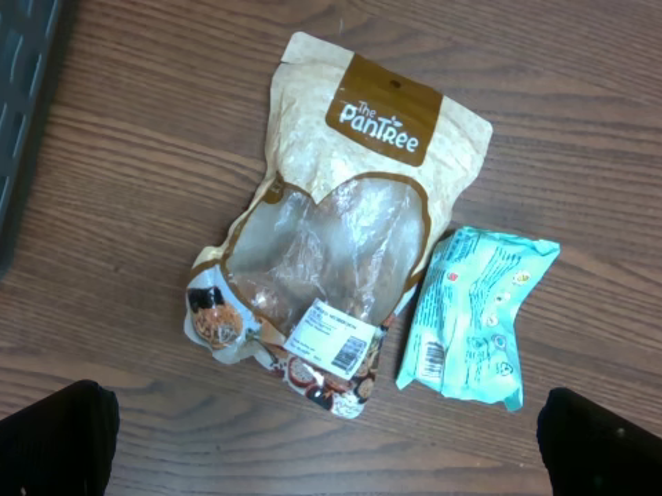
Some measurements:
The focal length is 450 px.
From this view, does the beige snack pouch appear narrower than 30 centimeters?
Answer:
Yes
In the camera's frame, what displacement brings the teal packet @ <490, 266> to where the beige snack pouch @ <375, 146> is? Give left/right, up/down and forward/back.
Answer:
Left by 7.3 centimeters; up by 7.6 centimeters; back by 0.1 centimeters
